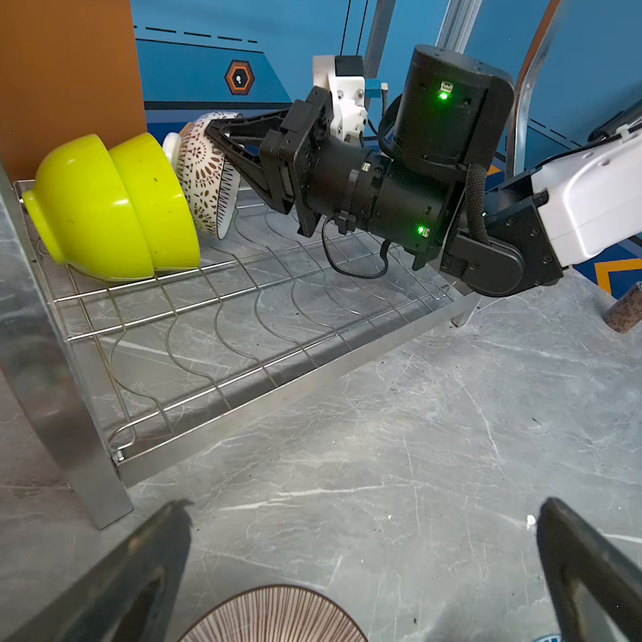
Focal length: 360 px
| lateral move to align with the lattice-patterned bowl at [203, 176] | Left: 13.3 centimeters. |
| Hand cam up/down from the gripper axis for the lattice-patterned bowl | Up. |
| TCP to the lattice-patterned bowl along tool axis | 24.7 centimeters. |
